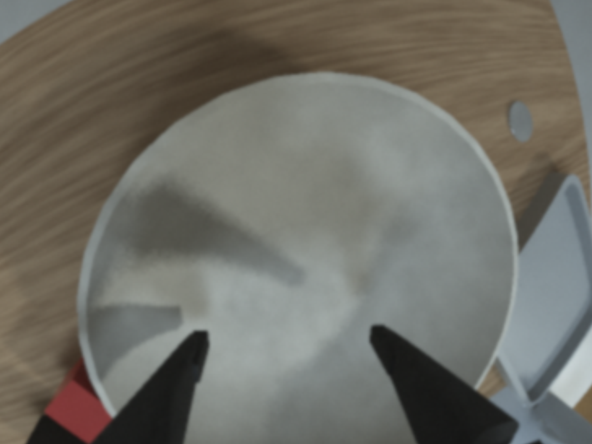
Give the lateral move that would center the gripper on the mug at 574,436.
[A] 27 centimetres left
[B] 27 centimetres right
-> B
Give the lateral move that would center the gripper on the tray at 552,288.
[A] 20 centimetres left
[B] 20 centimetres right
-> B
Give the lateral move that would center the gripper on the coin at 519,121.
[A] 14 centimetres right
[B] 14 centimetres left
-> A
